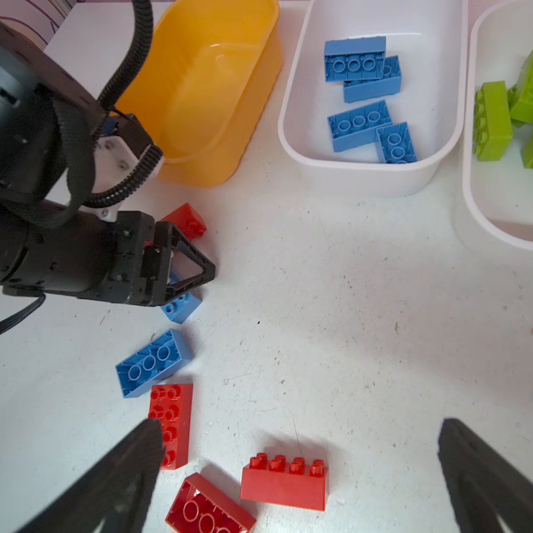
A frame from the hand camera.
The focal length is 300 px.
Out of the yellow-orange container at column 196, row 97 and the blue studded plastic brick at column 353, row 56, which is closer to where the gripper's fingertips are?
The blue studded plastic brick.

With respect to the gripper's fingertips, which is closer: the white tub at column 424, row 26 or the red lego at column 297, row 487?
The red lego.

